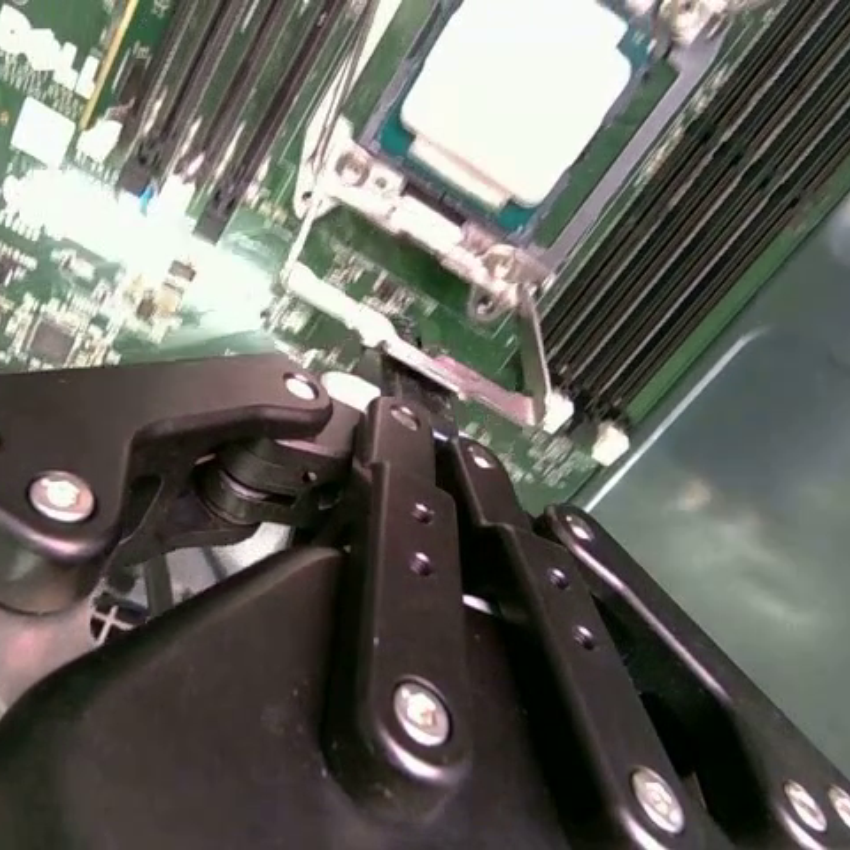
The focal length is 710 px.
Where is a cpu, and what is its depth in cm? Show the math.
Location: (525, 96)
Endpoints: (437, 40), (590, 139)
Span in the image = √((590 − 437)² + (139 − 40)²) = 182 px
True span ≈ 4.3 cm
Depth = focal length × true span / span in the image = 710 × 4.3 / 182 = 16.8 cm
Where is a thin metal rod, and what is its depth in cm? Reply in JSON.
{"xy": [532, 353], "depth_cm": 19.1}
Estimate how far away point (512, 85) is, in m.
0.163
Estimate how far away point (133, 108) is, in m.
0.167
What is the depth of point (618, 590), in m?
0.107
